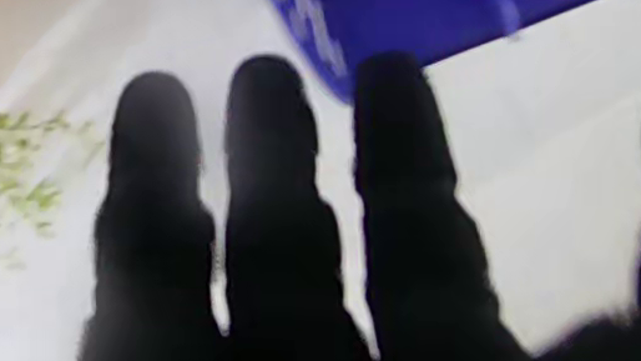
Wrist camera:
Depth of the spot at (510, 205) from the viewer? 50.4 centimetres
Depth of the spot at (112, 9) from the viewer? 45.7 centimetres
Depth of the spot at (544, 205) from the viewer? 51.2 centimetres
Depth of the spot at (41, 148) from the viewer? 44.7 centimetres
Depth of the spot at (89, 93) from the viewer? 45.3 centimetres
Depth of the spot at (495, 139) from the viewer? 49.7 centimetres
